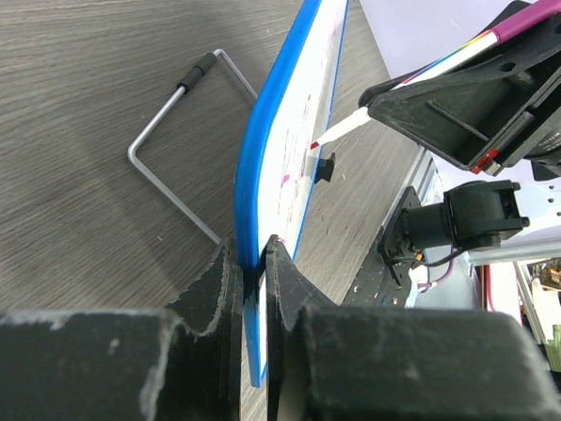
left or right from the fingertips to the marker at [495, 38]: Right.
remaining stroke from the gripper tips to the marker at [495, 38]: 13.9 cm.
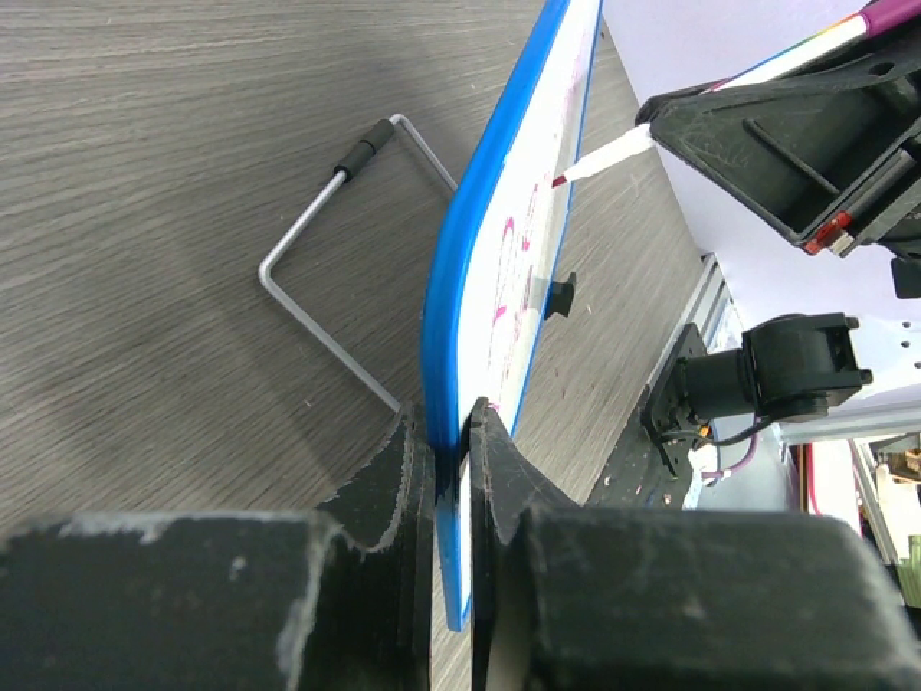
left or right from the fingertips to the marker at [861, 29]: Right.
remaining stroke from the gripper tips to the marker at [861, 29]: 14.7 cm.
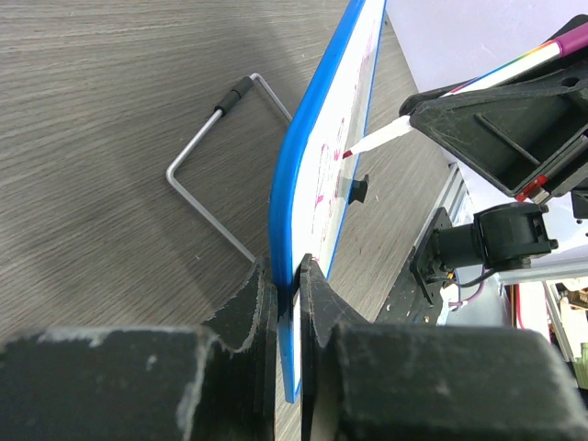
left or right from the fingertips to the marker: Right.
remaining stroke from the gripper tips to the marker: 11.9 cm.
